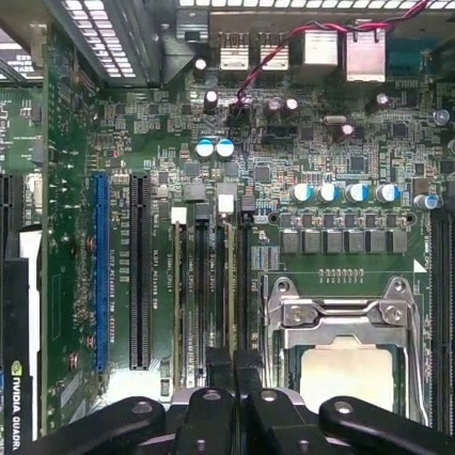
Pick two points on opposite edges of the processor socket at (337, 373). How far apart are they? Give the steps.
True size ≈ 4.3 cm
Edge pixels: (300, 374), (392, 372)
Size in pixels = √((392 − 300)² + (374 − 372)²) = 92 px
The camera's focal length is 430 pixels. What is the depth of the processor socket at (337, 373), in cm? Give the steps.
Depth = focal length × true size ÷ size in pixels = 430 × 4.3 ÷ 92 = 20.1 cm
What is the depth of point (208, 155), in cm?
20.3
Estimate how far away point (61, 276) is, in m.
0.144
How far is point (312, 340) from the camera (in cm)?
19.5
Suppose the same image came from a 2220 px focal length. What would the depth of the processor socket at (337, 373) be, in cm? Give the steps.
Depth = focal length × true size ÷ size in pixels = 2220 × 4.3 ÷ 92 = 103.8 cm
